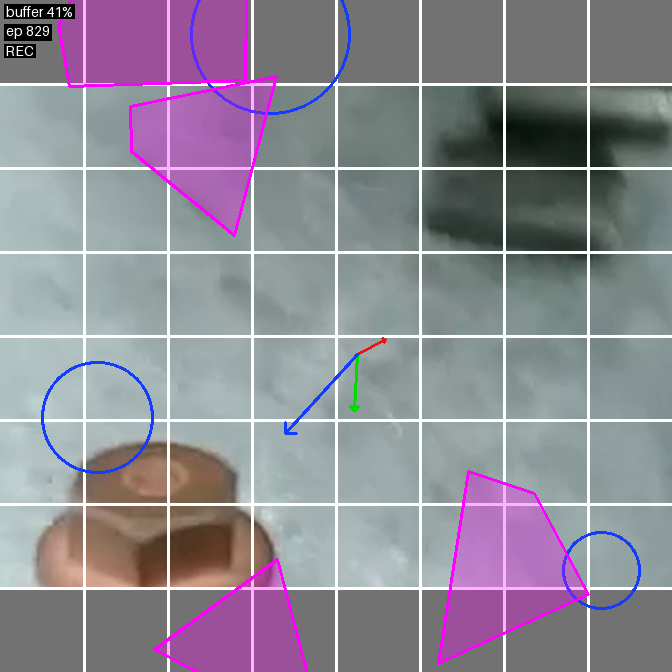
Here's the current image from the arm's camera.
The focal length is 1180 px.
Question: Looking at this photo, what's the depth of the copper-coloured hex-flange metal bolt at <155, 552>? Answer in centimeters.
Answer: approximately 10.2 centimetres

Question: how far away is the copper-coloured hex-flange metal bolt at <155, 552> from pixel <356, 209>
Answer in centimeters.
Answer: approximately 15.7 centimetres

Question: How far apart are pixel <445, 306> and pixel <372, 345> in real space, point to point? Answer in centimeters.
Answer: approximately 1.7 centimetres

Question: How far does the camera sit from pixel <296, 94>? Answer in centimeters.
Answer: approximately 25.2 centimetres

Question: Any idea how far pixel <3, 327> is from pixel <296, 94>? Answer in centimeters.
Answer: approximately 8.2 centimetres

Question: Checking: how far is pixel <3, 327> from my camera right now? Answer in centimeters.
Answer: approximately 26.2 centimetres

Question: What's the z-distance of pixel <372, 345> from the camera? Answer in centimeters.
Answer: approximately 25.2 centimetres

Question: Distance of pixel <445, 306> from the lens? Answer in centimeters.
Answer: approximately 25.0 centimetres

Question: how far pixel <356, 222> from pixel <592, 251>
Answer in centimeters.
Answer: approximately 4.8 centimetres

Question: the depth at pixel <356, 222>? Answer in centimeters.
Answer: approximately 25.2 centimetres

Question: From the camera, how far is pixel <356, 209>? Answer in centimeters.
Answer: approximately 25.2 centimetres

